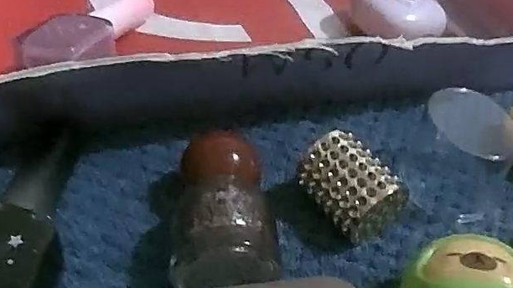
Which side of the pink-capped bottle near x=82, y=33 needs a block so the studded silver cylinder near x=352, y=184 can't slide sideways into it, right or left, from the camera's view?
right
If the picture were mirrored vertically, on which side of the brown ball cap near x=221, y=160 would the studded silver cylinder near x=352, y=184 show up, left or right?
right
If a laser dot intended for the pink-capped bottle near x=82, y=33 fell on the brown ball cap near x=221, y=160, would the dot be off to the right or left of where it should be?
right
